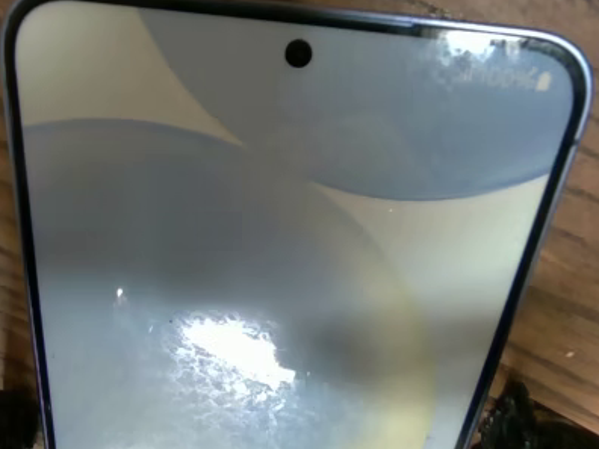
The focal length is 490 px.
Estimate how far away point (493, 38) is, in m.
0.067
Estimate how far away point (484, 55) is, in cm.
6.8
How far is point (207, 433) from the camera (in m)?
0.093
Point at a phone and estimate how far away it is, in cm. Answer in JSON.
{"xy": [291, 162], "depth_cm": 7.5}
